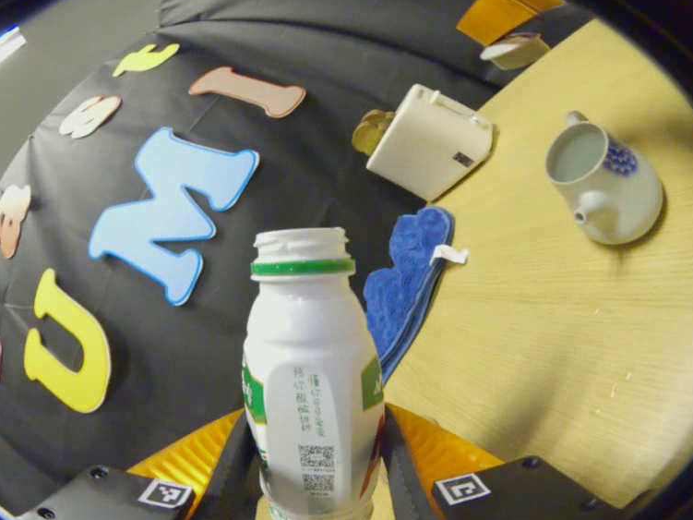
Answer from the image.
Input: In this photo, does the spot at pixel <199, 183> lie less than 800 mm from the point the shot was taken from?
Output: Yes
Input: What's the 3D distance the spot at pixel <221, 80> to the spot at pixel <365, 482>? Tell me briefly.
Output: Somewhere around 868 mm.
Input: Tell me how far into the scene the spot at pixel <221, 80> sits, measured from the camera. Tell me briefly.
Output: 581 mm.
